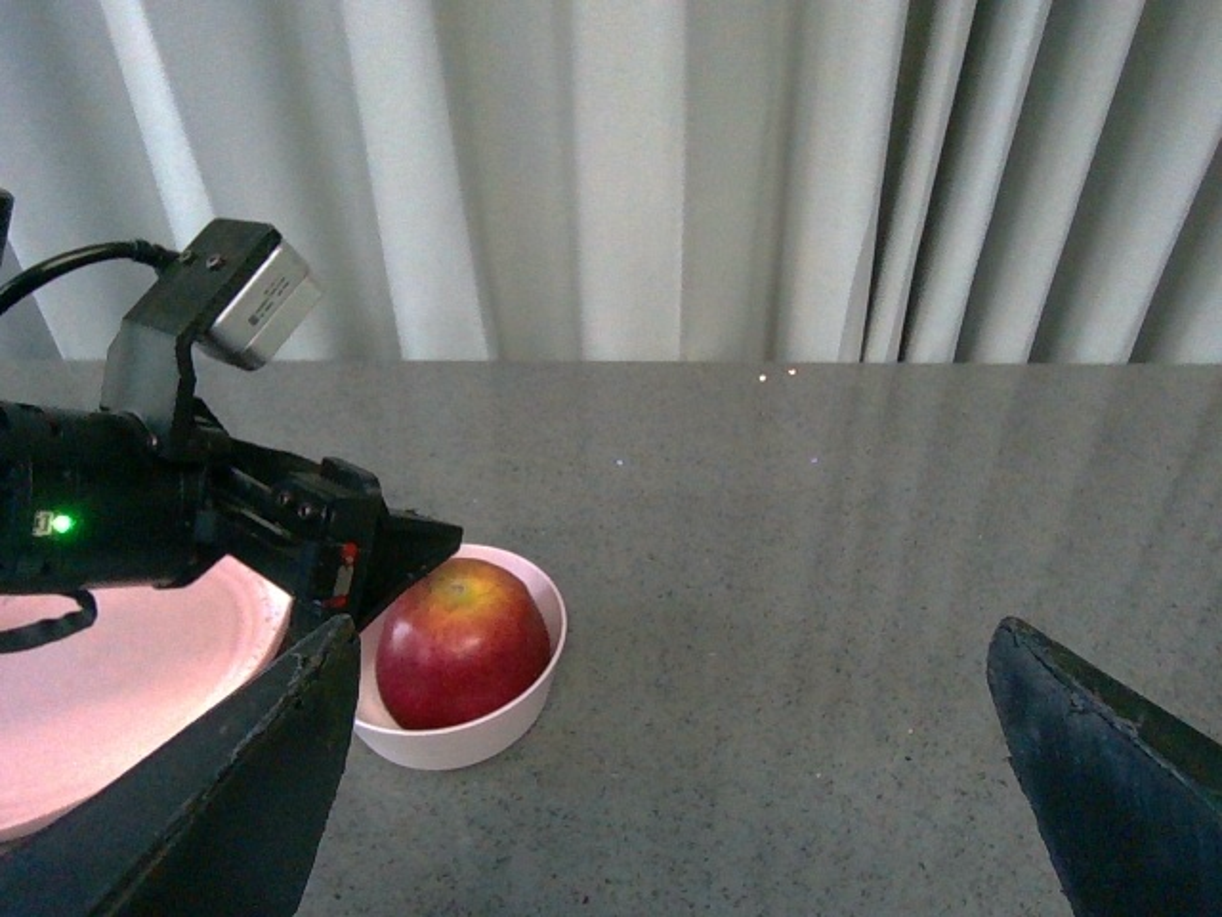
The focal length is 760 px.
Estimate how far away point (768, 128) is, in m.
0.612
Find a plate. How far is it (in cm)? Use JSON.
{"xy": [90, 702], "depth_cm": 38.2}
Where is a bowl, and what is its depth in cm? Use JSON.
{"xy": [468, 744], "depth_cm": 33.2}
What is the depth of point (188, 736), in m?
0.075
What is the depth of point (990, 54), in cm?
54.5
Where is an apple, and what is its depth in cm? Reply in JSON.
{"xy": [464, 644], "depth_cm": 33.2}
